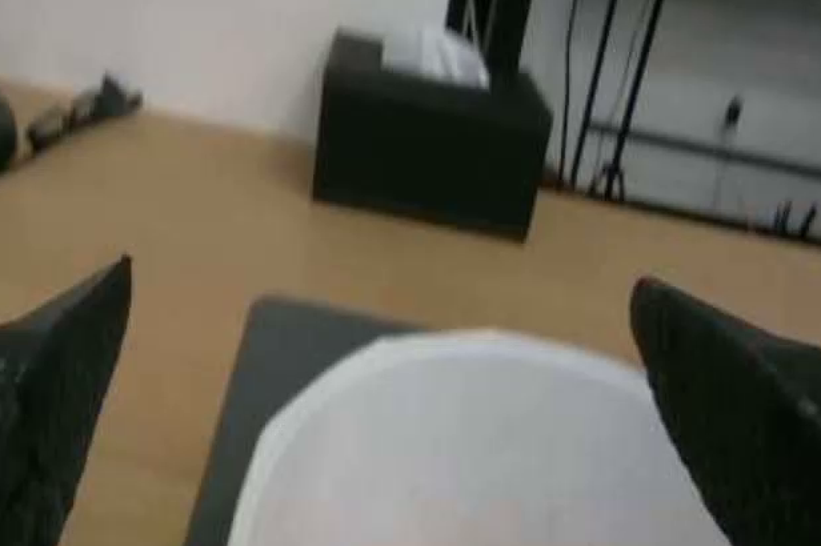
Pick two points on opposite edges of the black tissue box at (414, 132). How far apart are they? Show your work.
True span ~ 19.4 cm
Opposite edges: (320, 114), (544, 157)
Span in pixels = sqrt((544 - 320)**2 + (157 - 114)**2) = 228 px
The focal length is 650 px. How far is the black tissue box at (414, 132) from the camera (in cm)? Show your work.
Distance from the camera = focal length * true span / span in pixels = 650 * 19.4 / 228 = 55.3 cm
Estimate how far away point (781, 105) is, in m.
2.71
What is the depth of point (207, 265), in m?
0.49
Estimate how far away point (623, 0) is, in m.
2.63
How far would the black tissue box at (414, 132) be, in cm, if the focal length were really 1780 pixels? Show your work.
Distance from the camera = focal length * true span / span in pixels = 1780 * 19.4 / 228 = 151.5 cm
